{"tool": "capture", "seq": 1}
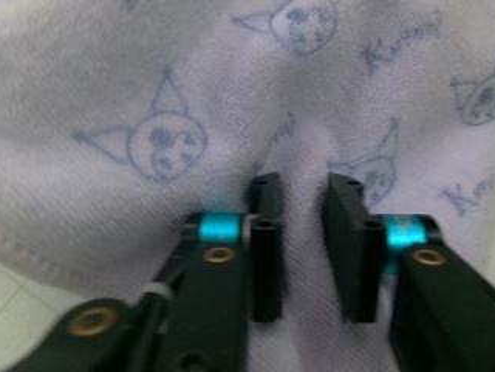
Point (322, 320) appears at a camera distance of 9 cm.
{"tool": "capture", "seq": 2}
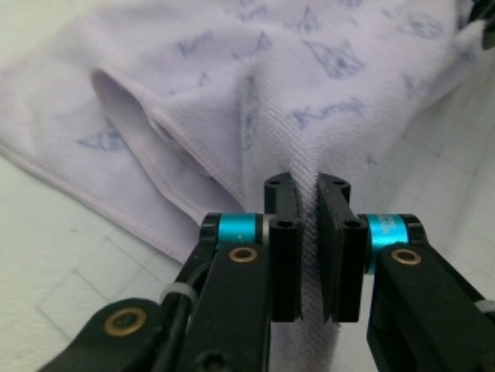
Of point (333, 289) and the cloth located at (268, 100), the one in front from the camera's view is point (333, 289).
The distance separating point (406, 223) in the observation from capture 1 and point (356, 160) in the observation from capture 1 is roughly 4 cm.
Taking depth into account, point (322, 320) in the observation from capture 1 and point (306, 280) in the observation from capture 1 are 1 cm apart.
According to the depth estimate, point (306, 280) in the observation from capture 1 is 9 cm from the camera.
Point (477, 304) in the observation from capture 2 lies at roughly 6 cm from the camera.
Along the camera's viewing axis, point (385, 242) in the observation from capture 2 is 8 cm out.
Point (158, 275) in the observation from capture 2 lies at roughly 16 cm from the camera.
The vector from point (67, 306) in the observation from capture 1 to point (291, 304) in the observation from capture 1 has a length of 6 cm.
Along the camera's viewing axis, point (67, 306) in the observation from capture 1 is 9 cm out.
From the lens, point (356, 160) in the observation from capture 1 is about 11 cm away.
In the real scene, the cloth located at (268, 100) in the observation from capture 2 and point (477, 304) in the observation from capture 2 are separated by 11 cm, point to point.
